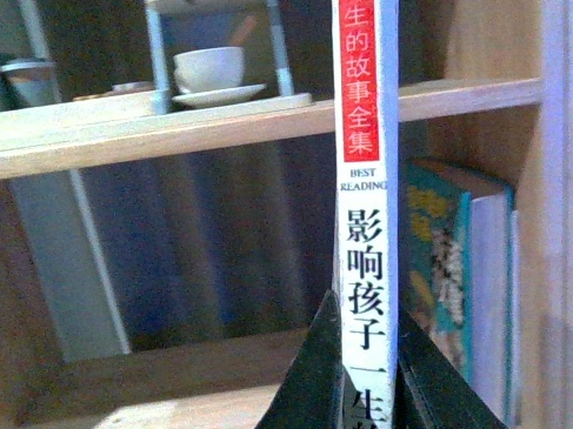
[INFO] the point at (500,91) depth: 314 millimeters
[INFO] estimated depth of the point at (371,29): 72 millimeters
[INFO] more distant: the point at (198,88) or the point at (18,370): the point at (18,370)
[INFO] the point at (17,356) depth from viewpoint: 610 millimeters
[INFO] distance from the point at (500,91) to the point at (33,348): 644 millimeters
[INFO] range to the point at (253,125): 319 millimeters
[INFO] range the point at (17,356) to the point at (18,370): 18 millimeters
